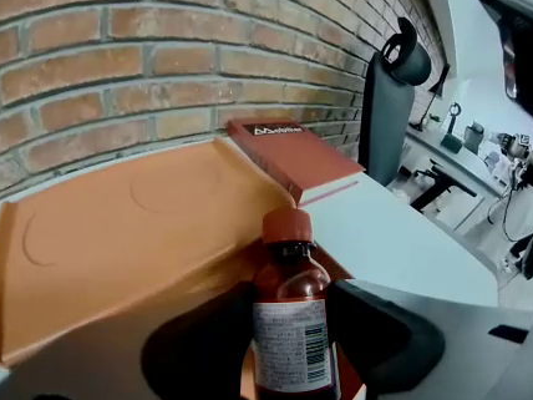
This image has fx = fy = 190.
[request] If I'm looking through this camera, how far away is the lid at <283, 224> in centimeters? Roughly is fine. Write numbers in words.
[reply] Eight centimetres
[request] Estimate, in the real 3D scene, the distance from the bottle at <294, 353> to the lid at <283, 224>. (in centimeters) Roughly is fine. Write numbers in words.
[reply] Five centimetres
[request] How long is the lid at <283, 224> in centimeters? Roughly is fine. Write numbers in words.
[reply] Two centimetres
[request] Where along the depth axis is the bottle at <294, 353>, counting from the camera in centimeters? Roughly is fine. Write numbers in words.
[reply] Six centimetres
